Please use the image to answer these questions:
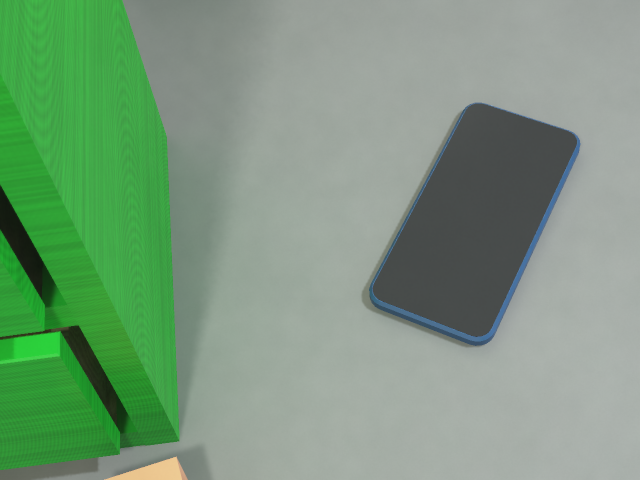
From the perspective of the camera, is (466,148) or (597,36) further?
(597,36)

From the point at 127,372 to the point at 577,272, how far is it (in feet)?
0.841

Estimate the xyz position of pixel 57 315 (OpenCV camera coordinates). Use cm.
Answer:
(-11.0, 3.2, 49.1)

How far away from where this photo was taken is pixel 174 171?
70.5 cm

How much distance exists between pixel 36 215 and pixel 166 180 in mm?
266

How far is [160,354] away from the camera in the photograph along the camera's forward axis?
0.589 metres

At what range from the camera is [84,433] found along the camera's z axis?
56.4 centimetres

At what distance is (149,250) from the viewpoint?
0.598 m

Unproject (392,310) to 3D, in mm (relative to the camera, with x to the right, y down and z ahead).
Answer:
(39, 38, 635)

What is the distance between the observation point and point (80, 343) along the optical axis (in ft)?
1.789

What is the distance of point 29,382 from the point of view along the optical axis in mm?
514

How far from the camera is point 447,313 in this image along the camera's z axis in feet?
2.065

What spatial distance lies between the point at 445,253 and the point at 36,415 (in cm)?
23.9

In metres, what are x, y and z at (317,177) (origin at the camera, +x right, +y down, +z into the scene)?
(-0.001, -0.037, 0.694)

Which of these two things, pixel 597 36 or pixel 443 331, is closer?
pixel 443 331

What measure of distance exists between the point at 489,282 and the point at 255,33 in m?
0.239

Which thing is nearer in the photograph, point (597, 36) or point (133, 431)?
point (133, 431)

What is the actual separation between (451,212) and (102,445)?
0.760 feet

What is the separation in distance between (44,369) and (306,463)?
0.518ft

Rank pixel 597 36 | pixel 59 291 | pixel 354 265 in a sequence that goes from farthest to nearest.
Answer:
1. pixel 597 36
2. pixel 354 265
3. pixel 59 291

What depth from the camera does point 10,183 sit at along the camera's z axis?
41.0cm

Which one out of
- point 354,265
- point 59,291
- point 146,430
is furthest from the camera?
point 354,265

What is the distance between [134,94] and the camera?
0.617 m
